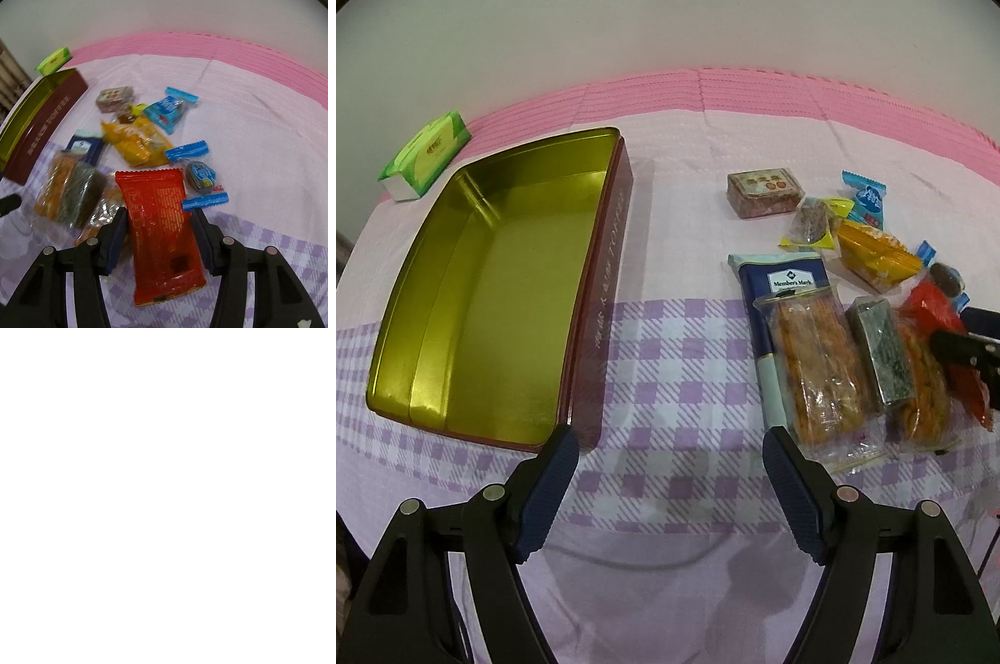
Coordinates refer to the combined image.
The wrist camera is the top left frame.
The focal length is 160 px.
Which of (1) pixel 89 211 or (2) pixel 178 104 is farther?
(2) pixel 178 104

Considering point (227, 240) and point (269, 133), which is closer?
point (227, 240)

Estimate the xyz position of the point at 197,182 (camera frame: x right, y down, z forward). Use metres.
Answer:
(0.028, 0.015, 0.126)

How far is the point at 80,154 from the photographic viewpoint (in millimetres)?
158

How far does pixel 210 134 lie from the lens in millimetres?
164

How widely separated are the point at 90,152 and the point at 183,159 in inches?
4.07

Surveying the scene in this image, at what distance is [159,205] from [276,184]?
119mm

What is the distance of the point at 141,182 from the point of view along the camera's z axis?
119 mm

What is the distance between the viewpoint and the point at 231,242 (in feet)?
0.228

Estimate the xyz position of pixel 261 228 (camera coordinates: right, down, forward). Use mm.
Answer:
(91, 58, 114)

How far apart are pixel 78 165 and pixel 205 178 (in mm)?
117

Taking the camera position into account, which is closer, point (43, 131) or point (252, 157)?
point (252, 157)

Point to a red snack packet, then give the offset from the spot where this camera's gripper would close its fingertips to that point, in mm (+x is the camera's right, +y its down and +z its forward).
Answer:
[160,240], offset (0, 11, -26)

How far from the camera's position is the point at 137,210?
0.356ft

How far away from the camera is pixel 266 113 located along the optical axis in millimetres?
165

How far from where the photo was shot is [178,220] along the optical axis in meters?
0.108

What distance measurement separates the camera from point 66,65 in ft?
1.246

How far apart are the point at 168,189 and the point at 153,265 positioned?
0.058 m
